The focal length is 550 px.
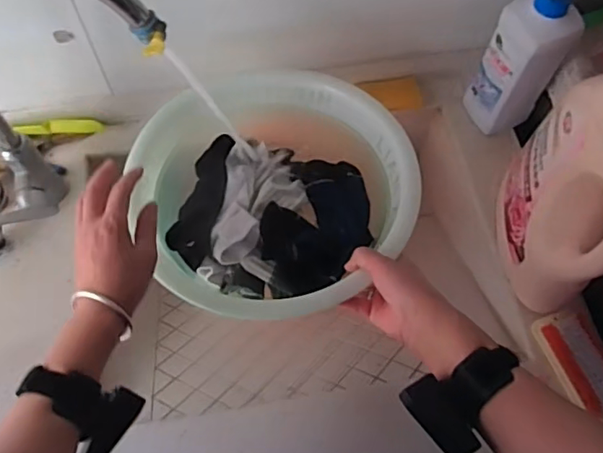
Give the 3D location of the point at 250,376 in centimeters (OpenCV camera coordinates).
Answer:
(-7.0, 20.1, 74.1)

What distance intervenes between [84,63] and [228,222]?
1.042 feet

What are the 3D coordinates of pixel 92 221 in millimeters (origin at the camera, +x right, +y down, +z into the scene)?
(-194, -5, 499)

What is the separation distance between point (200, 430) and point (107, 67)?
1.649ft

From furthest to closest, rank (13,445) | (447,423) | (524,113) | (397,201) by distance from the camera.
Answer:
(524,113) → (397,201) → (447,423) → (13,445)

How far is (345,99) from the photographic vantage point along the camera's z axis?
0.695 m

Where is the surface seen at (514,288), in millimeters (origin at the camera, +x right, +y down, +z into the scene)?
(275, 80, 734)

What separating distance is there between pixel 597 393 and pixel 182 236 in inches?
20.60

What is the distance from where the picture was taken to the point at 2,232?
0.744 m

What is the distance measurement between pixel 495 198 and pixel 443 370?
369 millimetres

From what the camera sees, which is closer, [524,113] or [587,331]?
[587,331]

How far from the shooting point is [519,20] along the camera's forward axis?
696 millimetres

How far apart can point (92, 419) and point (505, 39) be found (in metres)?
0.653

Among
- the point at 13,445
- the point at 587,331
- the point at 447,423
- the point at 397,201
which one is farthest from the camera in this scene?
the point at 587,331

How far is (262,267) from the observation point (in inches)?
25.50

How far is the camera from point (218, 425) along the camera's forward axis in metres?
0.672

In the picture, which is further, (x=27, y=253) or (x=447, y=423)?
(x=27, y=253)

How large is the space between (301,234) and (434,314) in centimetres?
19.7

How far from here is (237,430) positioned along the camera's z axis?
26.34 inches

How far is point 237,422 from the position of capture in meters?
0.672

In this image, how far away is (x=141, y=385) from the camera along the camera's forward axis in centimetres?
72.7

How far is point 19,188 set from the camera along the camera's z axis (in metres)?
0.694

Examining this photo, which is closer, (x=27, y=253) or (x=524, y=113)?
(x=27, y=253)
